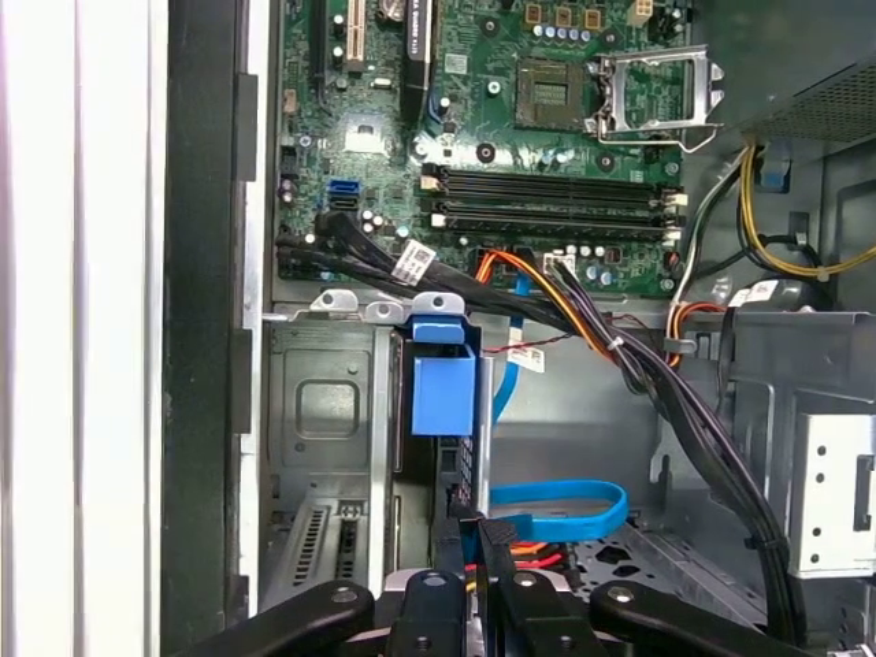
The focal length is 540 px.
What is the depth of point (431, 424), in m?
0.184
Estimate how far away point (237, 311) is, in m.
0.164
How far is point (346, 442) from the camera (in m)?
0.335
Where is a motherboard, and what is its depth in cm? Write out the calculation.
Pixel: (440, 122)
Endpoints: (280, 136), (679, 149)
Apparent span = √((679 − 280)² + (149 − 136)²) = 399 px
Actual span ≈ 24.3 cm
Depth = focal length × actual span ÷ apparent span = 540 × 24.3 ÷ 399 = 32.9 cm
